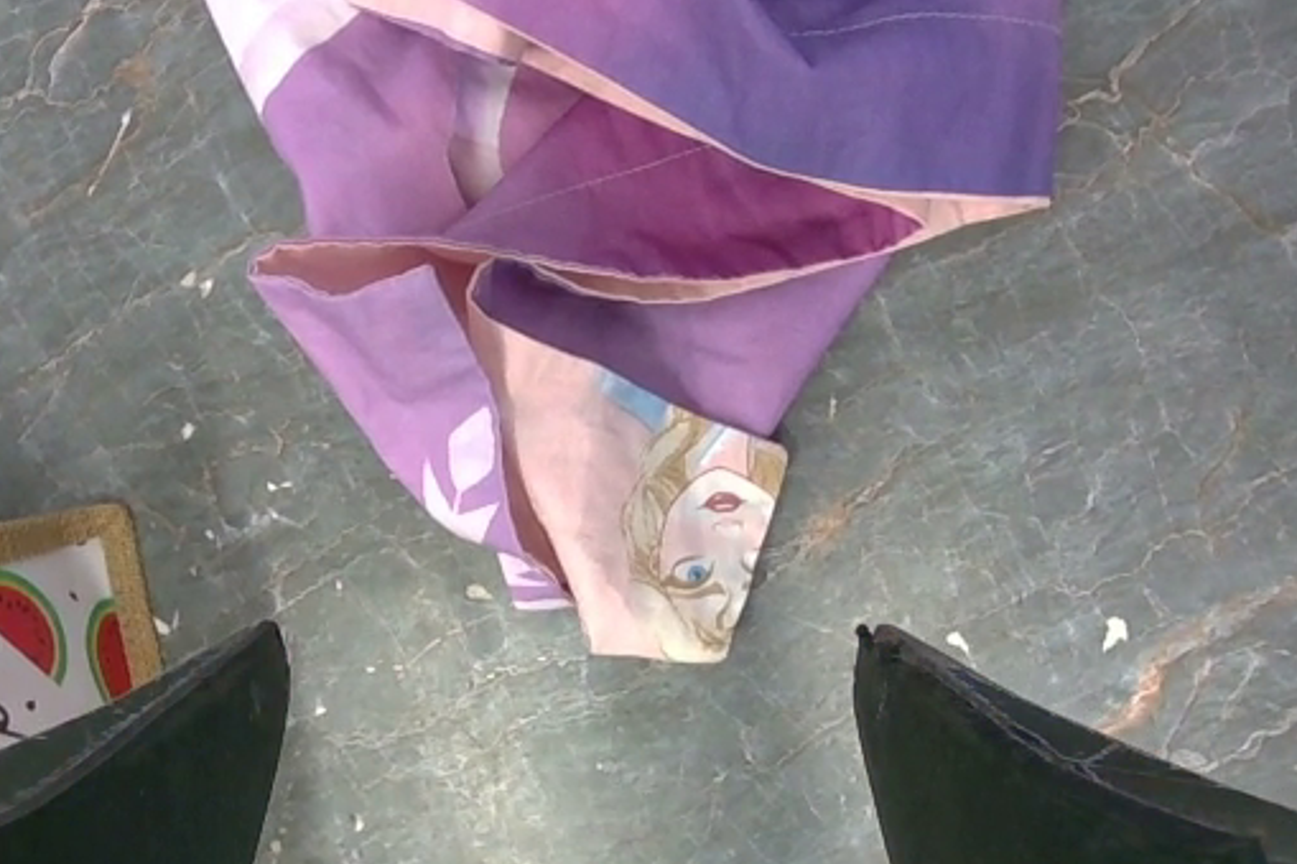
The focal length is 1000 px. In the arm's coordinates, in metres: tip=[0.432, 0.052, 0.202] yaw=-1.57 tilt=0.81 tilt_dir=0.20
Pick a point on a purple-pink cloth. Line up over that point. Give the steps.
Purple-pink cloth: at (610, 169)
Where the gripper would land: (674, 554)
Gap right in the picture ≈ -0.022 m
Gap up in the picture ≈ 0.118 m
Picture right, in the arm's axes = (cos(yaw), sin(yaw)) = (cos(-1.57), sin(-1.57)) = (0.001, -1.000)
Picture up, in the arm's axes = (-sin(yaw), cos(yaw)) = (1.000, 0.001)
Move = gap right * picture right + gap up * picture up = -0.022 * (0.001, -1.000) + 0.118 * (1.000, 0.001) = (0.118, 0.022) m
Target = tip + move = (0.432, 0.052) + (0.118, 0.022) = (0.550, 0.074) m
Distance to move = sqrt(0.118^2 + 0.022^2) = 0.120 m
Already lined up (within 0.02 m)? 0.120 >= 0.02, so no
